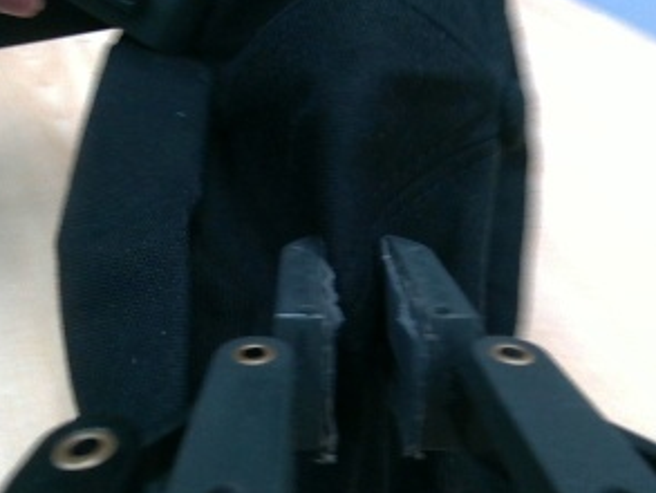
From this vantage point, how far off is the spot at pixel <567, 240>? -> Maybe 10.0 in.
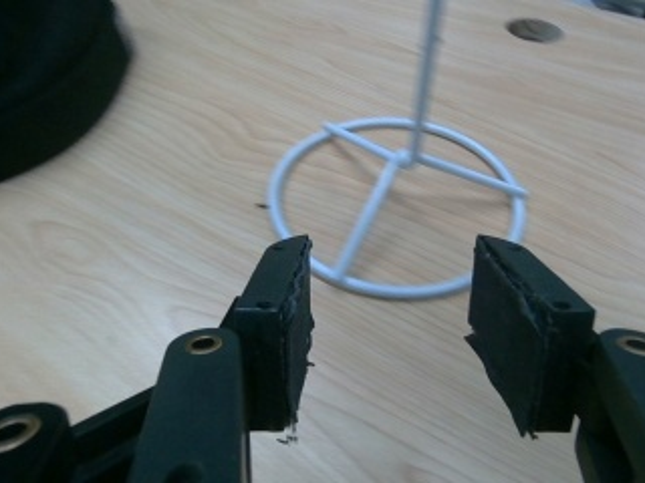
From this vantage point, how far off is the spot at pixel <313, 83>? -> Maybe 12.6 in.
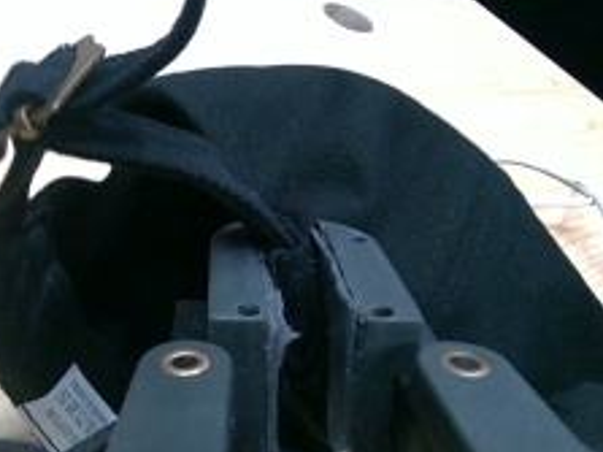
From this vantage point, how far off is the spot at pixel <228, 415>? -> Maybe 2.4 in.
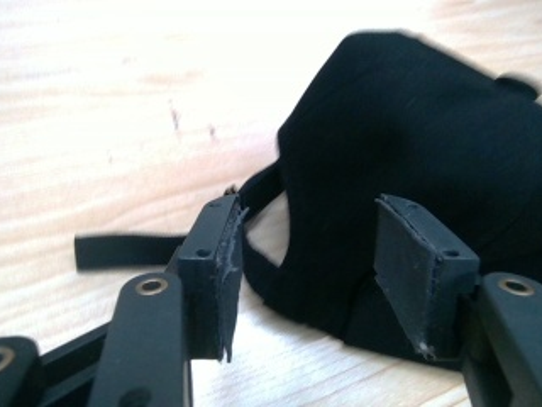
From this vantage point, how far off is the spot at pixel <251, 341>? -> Maybe 6.4 in.
